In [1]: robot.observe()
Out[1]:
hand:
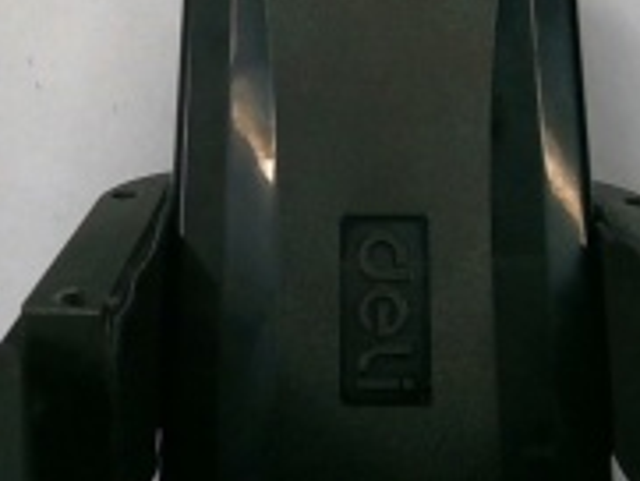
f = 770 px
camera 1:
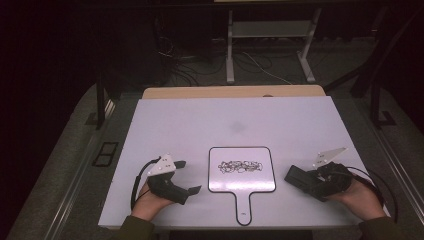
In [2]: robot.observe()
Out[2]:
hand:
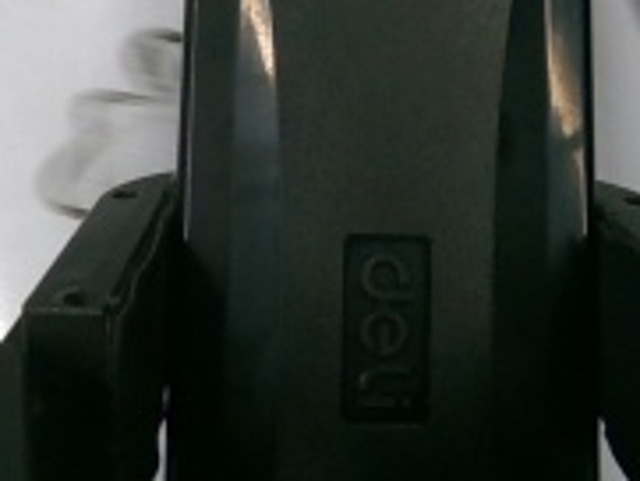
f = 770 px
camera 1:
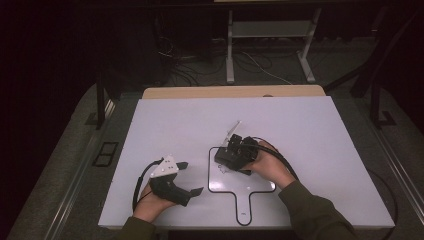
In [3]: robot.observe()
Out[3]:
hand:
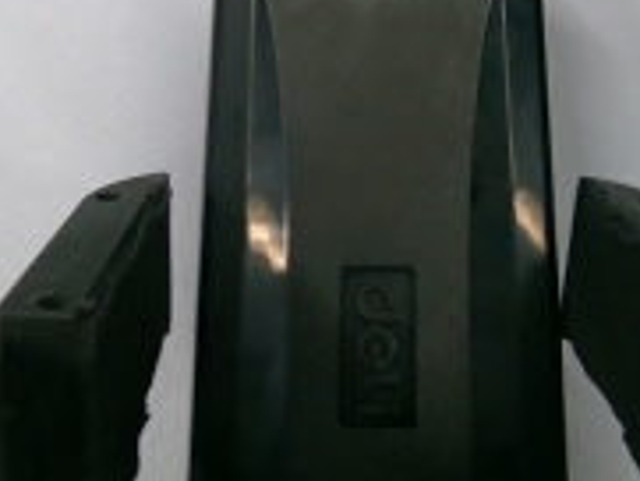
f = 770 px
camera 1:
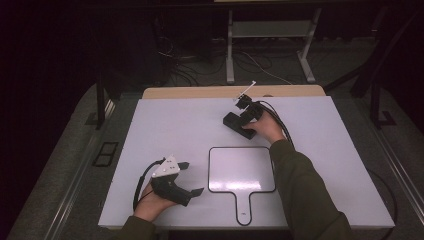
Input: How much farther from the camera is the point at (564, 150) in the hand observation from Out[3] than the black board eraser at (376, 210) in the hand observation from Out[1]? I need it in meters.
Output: 0.057
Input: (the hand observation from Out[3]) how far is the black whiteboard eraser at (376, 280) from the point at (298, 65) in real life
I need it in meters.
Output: 0.028
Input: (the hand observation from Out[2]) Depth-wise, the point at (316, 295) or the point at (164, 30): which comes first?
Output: point at (316, 295)
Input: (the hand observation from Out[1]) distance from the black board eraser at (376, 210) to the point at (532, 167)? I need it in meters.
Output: 0.017
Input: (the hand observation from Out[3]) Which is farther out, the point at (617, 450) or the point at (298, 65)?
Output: point at (617, 450)
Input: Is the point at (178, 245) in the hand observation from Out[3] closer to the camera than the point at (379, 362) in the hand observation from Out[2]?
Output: nope
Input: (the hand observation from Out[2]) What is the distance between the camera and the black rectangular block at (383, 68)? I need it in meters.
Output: 0.079
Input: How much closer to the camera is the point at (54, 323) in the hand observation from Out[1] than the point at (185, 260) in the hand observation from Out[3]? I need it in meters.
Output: 0.061
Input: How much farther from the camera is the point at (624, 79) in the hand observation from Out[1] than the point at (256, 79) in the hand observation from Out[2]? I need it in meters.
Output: 0.049
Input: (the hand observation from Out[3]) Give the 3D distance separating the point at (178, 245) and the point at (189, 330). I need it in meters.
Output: 0.018
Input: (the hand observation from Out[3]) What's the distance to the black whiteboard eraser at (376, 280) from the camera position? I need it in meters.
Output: 0.090
